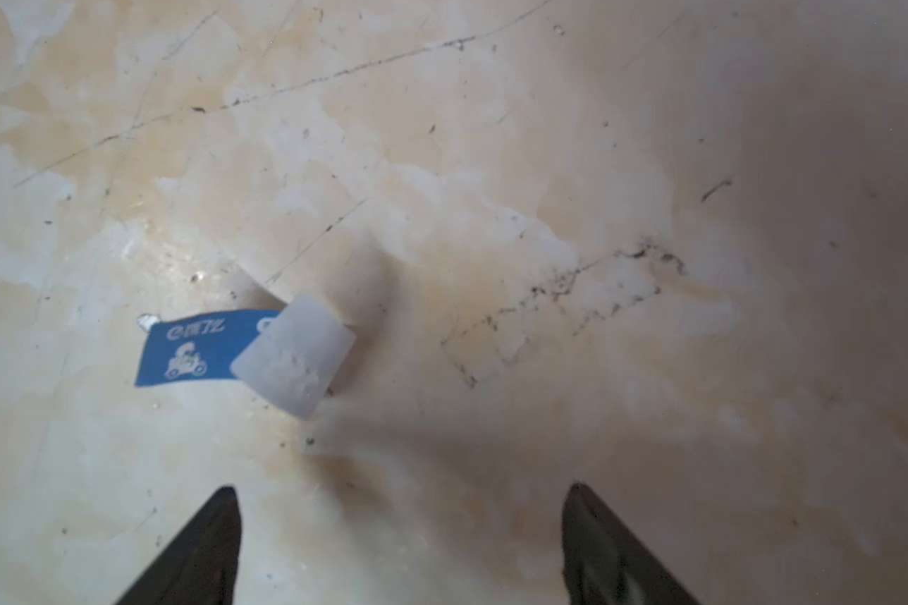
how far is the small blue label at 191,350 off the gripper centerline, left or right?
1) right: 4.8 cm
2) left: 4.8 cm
2)
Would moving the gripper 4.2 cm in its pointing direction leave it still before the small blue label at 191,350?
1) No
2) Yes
1)
